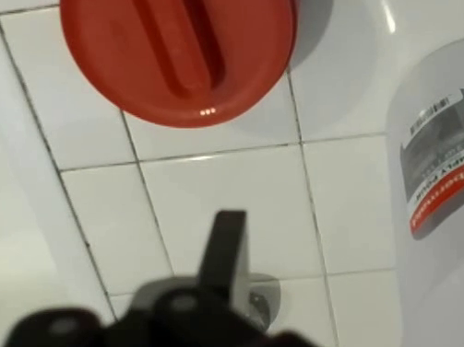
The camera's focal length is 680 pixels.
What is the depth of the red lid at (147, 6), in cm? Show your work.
Real span ≈ 11.8 cm
Endpoints: (59, 6), (297, 6)
Span in the image = 297 - 59 = 238 px
Distance from the camera = focal length × real span / span in the image = 680 × 11.8 / 238 = 33.7 cm
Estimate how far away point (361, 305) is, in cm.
50.8
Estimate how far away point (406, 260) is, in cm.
27.2
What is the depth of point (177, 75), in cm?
34.3
